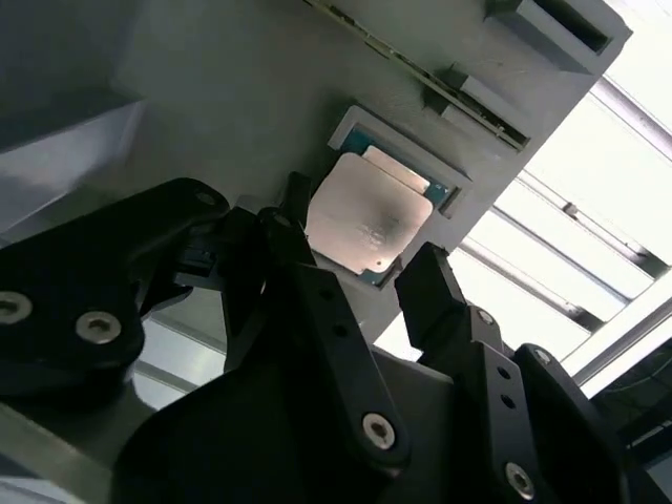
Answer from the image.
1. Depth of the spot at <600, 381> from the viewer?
Depth: 23.2 centimeters.
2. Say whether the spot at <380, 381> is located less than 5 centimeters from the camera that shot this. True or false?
false
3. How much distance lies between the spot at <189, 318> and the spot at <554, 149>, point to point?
Best guess: 18.5 centimeters.
